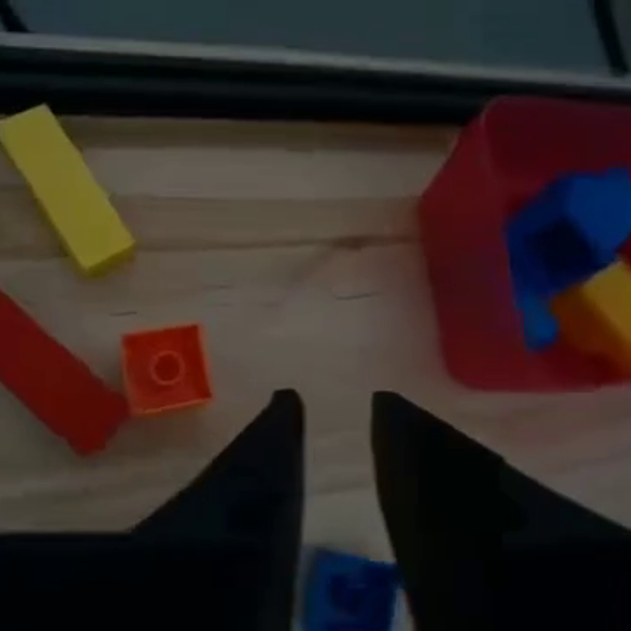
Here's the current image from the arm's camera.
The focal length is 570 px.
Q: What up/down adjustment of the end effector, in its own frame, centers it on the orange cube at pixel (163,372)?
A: 3.8 centimeters down
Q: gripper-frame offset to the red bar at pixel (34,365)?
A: 10.6 centimeters left, 3.3 centimeters down, 9.7 centimeters forward
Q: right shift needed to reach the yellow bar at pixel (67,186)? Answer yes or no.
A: no
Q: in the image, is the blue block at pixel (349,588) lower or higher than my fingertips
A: lower
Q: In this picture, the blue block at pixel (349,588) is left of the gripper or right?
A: right
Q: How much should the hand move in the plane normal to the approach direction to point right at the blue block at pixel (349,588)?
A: 1.4 centimeters right, 12.7 centimeters down
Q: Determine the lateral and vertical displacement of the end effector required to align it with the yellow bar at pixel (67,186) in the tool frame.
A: 10.2 centimeters left, 2.8 centimeters up
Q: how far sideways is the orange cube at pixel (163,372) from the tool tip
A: 5.9 centimeters left
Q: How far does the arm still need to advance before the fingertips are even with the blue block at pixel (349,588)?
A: ~8.4 centimeters
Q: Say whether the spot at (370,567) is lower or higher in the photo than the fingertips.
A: lower
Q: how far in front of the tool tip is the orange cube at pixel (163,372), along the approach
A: ~10.3 centimeters
